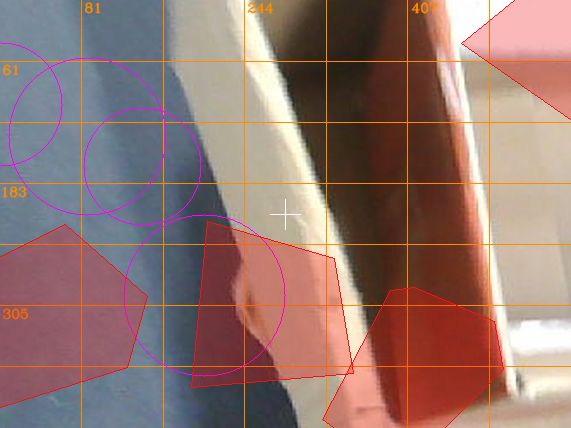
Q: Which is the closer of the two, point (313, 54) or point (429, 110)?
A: Point (429, 110)
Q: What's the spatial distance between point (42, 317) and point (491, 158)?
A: 193 millimeters
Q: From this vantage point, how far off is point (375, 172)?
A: 344 millimeters
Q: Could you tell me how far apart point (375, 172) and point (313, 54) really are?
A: 58 millimeters
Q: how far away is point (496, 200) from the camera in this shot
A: 346 millimeters
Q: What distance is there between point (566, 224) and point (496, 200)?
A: 32 millimeters
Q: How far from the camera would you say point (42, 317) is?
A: 346 millimeters
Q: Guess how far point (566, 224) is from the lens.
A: 347 millimeters
